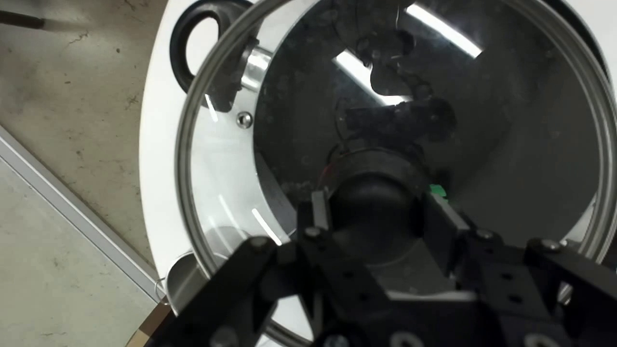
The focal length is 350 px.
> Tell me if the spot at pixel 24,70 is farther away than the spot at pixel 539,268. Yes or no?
Yes.
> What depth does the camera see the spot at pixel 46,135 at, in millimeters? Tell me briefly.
Roughly 1266 mm.
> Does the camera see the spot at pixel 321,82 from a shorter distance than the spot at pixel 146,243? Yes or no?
Yes.
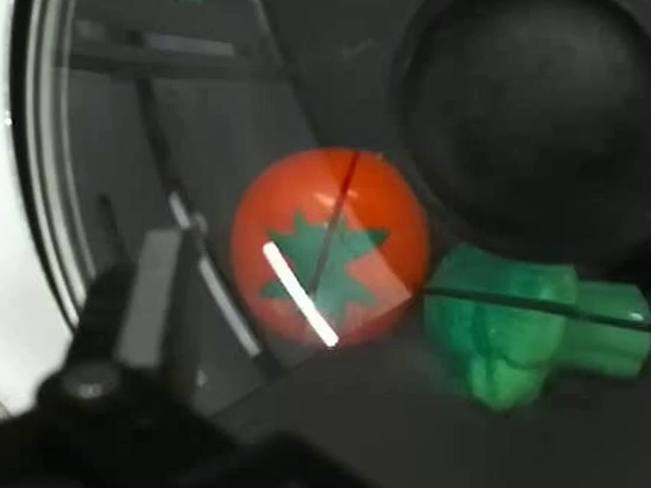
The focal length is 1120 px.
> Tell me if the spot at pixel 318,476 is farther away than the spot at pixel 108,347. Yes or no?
No.
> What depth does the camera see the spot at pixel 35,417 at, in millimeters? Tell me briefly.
Roughly 116 mm.
